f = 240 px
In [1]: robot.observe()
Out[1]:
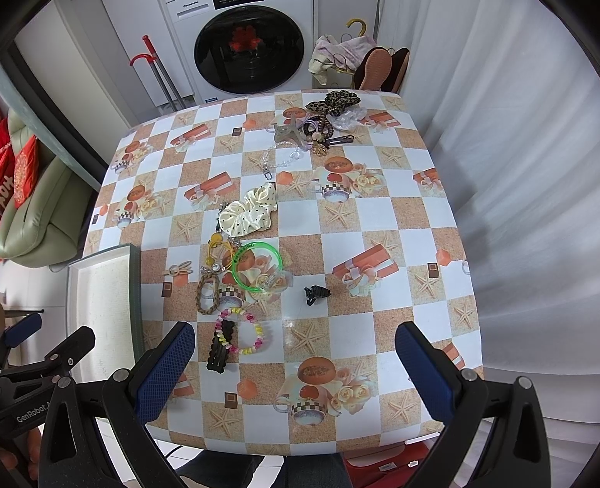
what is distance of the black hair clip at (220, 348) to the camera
about 11.9 inches

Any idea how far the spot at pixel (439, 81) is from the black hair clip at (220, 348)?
about 34.9 inches

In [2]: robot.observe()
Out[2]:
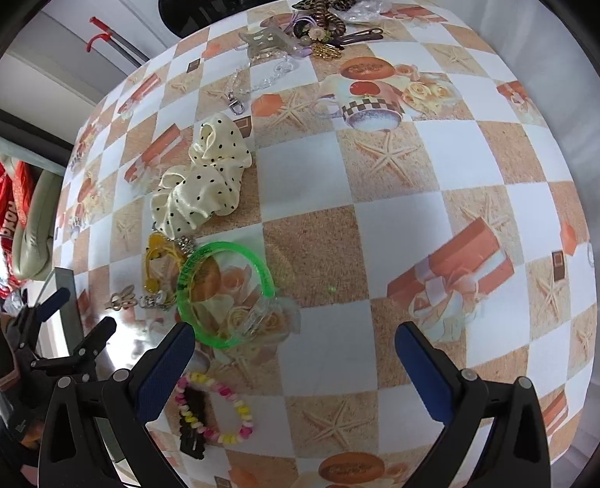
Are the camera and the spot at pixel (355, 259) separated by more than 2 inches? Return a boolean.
true

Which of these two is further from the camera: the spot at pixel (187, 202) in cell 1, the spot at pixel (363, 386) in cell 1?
the spot at pixel (187, 202) in cell 1

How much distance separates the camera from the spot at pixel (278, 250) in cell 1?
about 14.4 inches

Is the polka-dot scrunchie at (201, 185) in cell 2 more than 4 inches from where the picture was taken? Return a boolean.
true

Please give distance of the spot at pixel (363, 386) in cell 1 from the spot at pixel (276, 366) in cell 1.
about 5.1 inches

